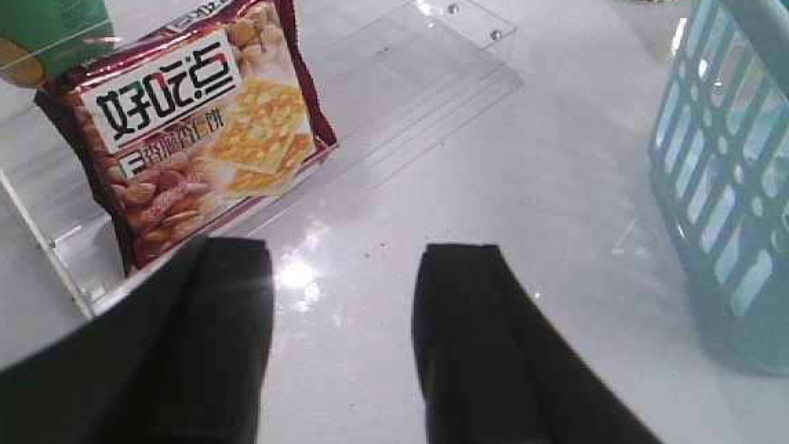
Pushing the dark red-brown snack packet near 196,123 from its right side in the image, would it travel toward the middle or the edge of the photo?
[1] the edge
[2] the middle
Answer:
1
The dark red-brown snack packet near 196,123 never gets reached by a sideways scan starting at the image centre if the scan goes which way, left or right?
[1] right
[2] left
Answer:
1
